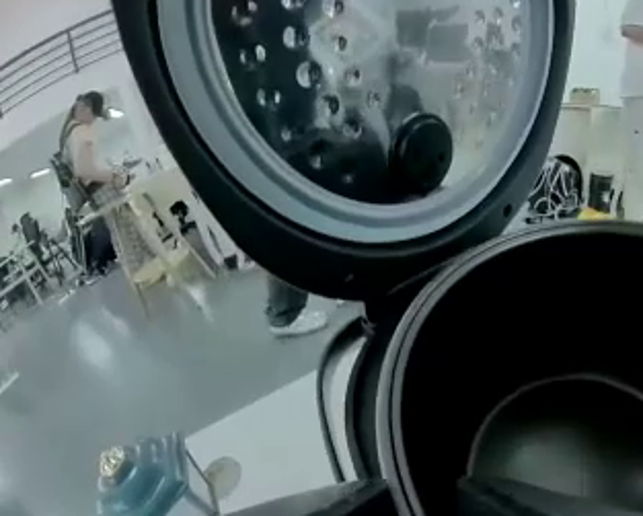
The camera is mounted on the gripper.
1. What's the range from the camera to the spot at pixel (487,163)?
196 millimeters.
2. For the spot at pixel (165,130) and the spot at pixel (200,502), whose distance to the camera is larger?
The spot at pixel (200,502).
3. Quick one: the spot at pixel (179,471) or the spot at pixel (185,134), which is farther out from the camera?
The spot at pixel (179,471).
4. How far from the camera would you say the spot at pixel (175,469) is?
163 millimeters.
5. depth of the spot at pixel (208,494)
177 millimeters.
